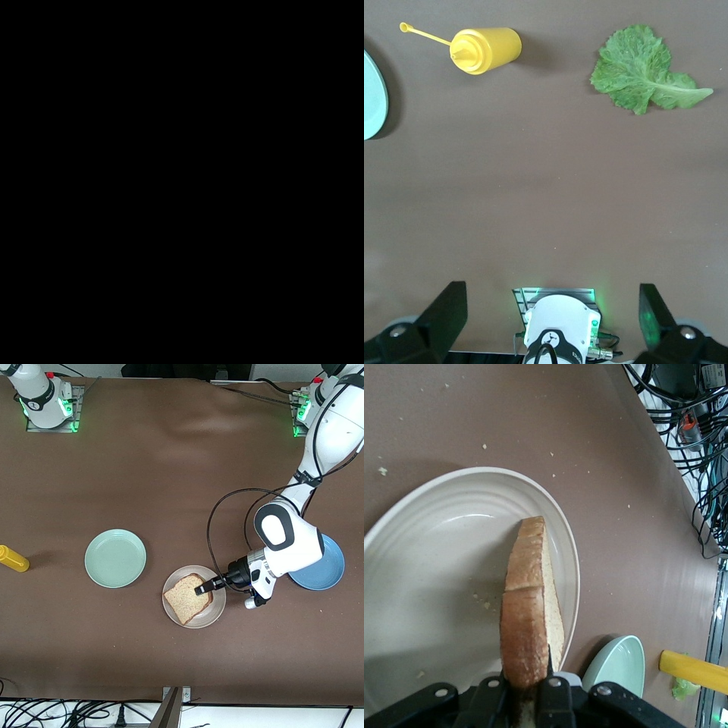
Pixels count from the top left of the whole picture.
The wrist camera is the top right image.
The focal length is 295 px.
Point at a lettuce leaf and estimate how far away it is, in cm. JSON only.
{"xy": [645, 70], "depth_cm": 42.3}
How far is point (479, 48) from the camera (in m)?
0.319
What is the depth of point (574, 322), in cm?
64.8
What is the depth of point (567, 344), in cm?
60.1
